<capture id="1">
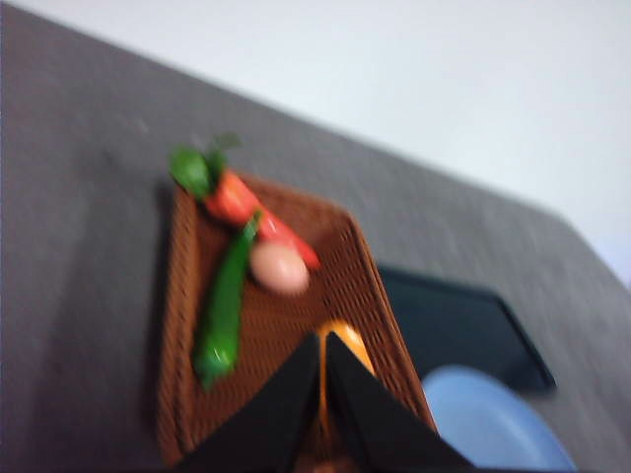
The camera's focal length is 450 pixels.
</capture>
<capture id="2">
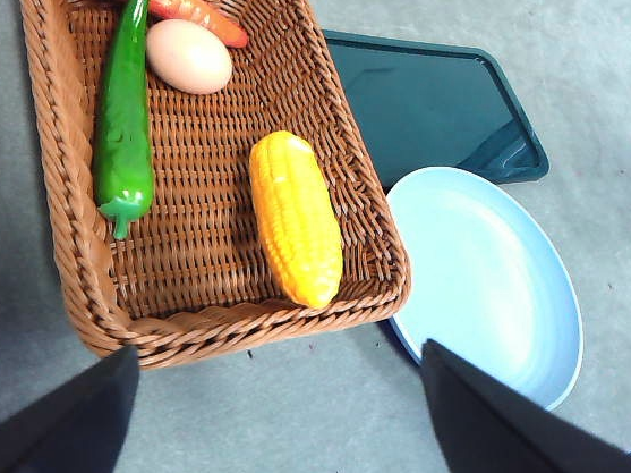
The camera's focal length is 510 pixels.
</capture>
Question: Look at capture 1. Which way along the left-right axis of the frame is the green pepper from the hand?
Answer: left

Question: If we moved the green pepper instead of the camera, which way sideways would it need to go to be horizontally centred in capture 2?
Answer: right

